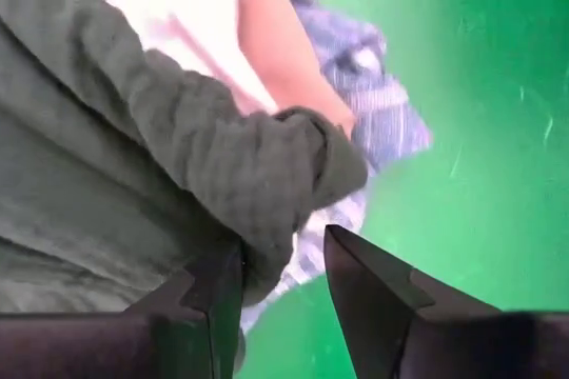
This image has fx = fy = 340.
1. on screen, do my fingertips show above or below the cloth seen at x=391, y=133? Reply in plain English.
The fingertips appear below the cloth seen at x=391, y=133 in the photo.
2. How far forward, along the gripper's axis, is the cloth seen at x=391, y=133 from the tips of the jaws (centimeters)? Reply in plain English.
Along the tool axis, the cloth seen at x=391, y=133 sits beyond the tool tip by 5.7 centimeters.
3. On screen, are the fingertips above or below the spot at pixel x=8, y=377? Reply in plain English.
The fingertips appear above the spot at pixel x=8, y=377 in the picture.
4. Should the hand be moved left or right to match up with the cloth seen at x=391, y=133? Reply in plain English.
With respect to the fingers, the cloth seen at x=391, y=133 is located on the right.
